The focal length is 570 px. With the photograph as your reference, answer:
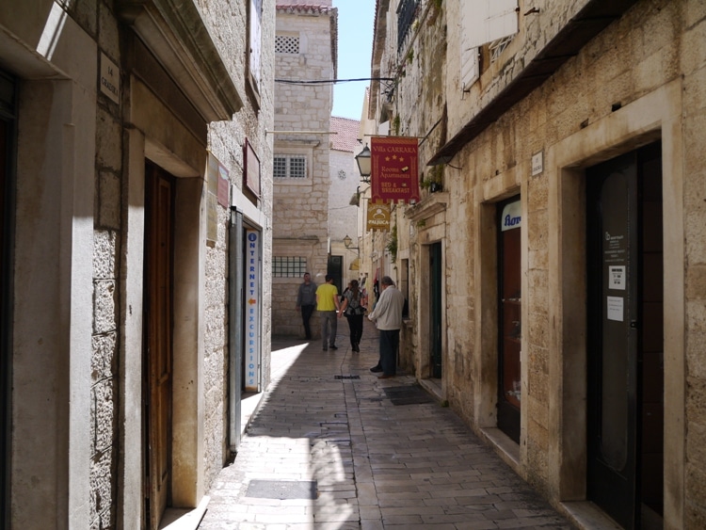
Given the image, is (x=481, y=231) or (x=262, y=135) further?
(x=262, y=135)

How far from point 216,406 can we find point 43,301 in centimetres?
294

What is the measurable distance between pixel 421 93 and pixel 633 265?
266 inches

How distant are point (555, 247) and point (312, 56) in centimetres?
1477

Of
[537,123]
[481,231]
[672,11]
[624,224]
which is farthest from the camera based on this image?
[481,231]

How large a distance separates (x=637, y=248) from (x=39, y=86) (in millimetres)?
3231

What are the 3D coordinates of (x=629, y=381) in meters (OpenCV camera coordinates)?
(1.69, 0.72, 3.52)

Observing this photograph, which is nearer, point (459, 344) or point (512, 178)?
point (512, 178)

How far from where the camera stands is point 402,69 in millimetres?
11672

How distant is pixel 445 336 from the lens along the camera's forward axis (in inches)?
304

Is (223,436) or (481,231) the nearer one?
(223,436)

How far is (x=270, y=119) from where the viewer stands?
28.3 ft

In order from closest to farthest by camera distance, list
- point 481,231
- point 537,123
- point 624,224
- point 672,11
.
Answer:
point 672,11
point 624,224
point 537,123
point 481,231

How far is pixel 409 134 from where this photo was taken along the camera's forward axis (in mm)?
10883

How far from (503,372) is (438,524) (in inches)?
94.8

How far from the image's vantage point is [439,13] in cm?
826

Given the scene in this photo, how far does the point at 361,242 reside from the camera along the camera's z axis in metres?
29.2

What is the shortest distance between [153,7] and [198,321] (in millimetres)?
2121

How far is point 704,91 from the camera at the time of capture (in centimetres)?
261

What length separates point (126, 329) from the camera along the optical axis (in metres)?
2.59

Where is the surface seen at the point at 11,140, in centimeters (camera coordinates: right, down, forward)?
(-117, -43, 196)

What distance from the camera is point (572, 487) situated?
162 inches

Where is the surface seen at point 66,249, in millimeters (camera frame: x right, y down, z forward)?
(-1005, -53, 2010)
